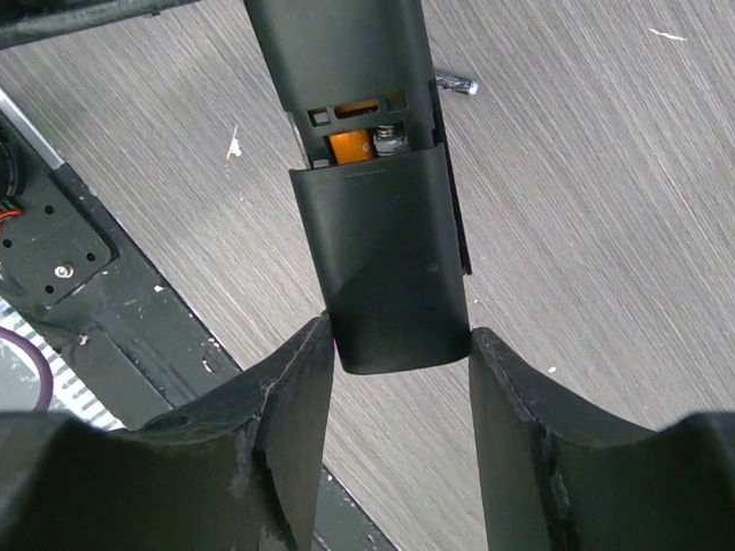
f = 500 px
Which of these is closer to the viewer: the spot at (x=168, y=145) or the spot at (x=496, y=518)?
The spot at (x=496, y=518)
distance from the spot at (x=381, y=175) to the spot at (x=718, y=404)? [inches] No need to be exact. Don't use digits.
Fifteen inches
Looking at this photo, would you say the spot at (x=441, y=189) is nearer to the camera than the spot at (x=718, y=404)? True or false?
True
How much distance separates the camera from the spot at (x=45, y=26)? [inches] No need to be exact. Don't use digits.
Four inches
